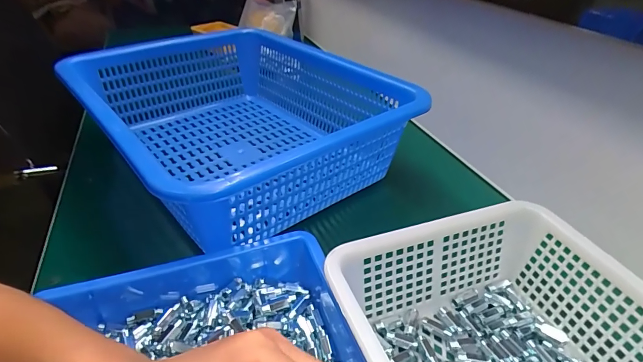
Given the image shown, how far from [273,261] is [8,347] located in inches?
8.76

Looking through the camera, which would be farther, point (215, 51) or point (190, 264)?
point (215, 51)

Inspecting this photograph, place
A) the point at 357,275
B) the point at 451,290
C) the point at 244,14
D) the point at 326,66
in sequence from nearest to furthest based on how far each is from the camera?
the point at 357,275 → the point at 451,290 → the point at 326,66 → the point at 244,14

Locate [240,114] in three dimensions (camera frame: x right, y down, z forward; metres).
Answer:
(-0.147, -0.121, 0.703)

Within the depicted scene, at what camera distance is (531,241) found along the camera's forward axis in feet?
1.237

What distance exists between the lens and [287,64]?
2.241 feet

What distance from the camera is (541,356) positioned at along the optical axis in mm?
332

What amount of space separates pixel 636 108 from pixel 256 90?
25.28 inches

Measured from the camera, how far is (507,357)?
0.330 meters

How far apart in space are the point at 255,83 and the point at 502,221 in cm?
54.1

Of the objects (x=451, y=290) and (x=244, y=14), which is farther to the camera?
(x=244, y=14)

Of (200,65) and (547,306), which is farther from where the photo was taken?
(200,65)

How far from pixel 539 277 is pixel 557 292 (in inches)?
0.82

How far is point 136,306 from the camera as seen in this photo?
0.343 m

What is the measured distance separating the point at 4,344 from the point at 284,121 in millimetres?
517

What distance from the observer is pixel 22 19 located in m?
1.065

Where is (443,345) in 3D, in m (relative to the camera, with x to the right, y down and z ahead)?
(0.109, 0.147, 0.346)

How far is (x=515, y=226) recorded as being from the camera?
37.7 centimetres

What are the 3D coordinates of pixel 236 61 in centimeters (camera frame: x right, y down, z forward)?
(-16.2, -22.8, 73.7)

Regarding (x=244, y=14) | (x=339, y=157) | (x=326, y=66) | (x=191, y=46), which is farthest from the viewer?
(x=244, y=14)

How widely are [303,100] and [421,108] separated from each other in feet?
0.877

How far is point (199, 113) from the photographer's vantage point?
0.697 meters

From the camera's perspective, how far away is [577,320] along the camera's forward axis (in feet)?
1.114
